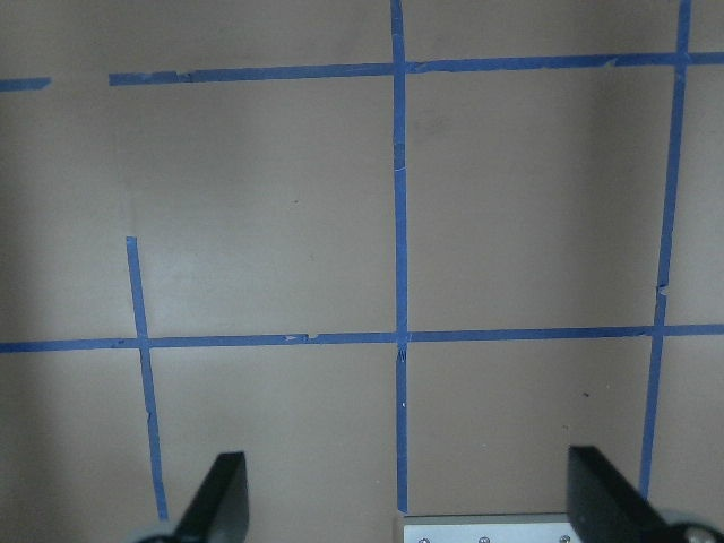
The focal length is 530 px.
Q: please estimate depth for the point at [575, 174]
A: That's 18.2 in.
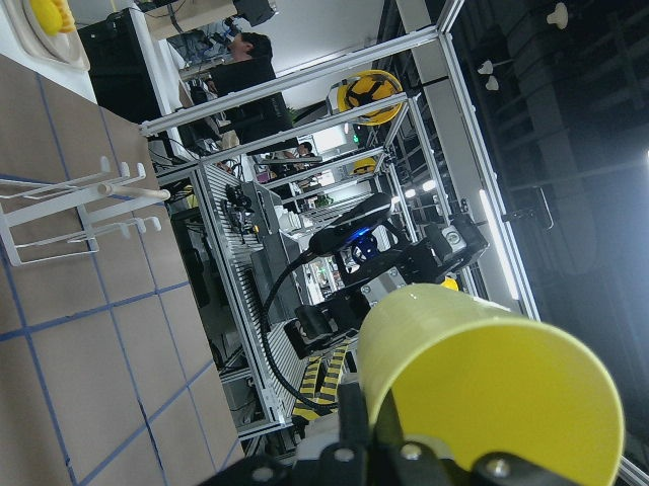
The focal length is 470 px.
Q: please estimate depth for the point at [24, 269]
A: That's 27.7 in.
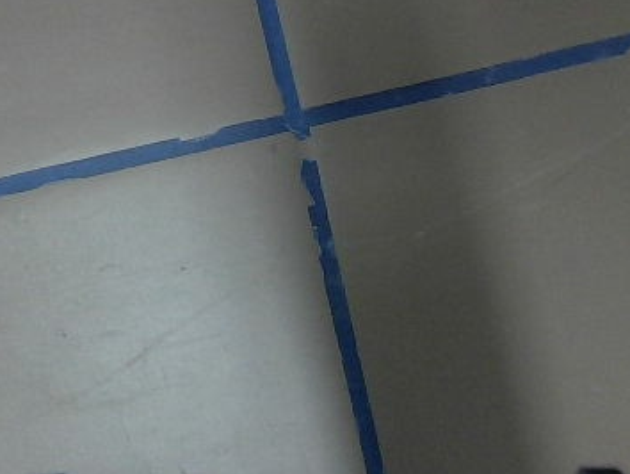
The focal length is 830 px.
Q: please estimate depth for the point at [41, 173]
A: That's 17.1 in.
